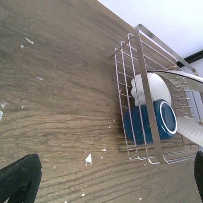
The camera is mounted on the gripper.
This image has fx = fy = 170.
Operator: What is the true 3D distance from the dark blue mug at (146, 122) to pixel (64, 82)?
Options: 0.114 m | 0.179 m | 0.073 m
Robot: 0.179 m
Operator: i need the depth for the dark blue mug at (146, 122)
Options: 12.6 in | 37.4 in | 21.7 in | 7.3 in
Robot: 12.6 in
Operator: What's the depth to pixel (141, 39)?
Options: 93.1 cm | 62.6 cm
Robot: 62.6 cm
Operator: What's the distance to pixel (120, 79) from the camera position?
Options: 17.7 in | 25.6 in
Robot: 17.7 in
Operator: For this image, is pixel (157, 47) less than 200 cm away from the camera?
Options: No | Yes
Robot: Yes
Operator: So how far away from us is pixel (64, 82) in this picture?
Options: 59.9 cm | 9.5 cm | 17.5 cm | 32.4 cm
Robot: 32.4 cm
